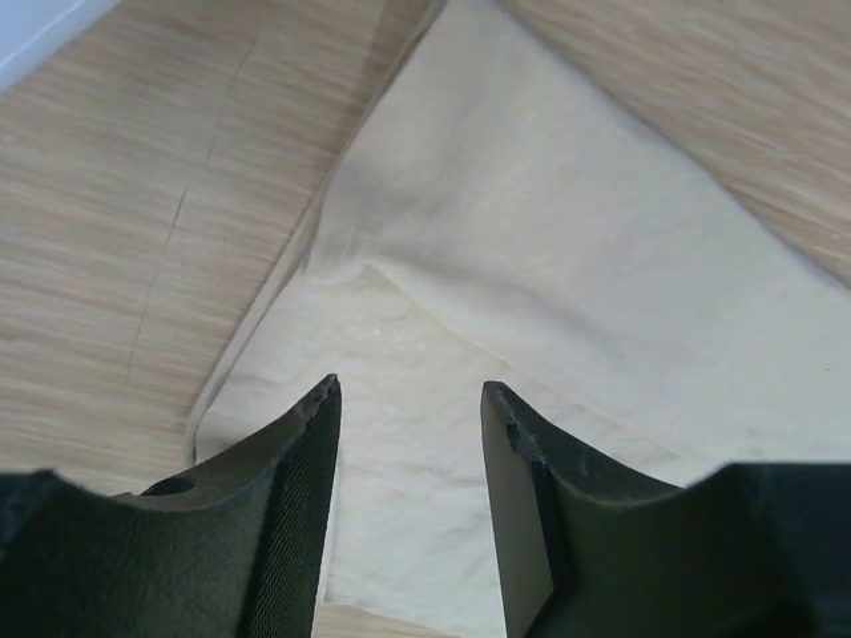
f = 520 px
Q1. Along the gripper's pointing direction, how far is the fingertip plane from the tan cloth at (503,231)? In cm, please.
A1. 9.4 cm

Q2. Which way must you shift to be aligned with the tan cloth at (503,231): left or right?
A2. right

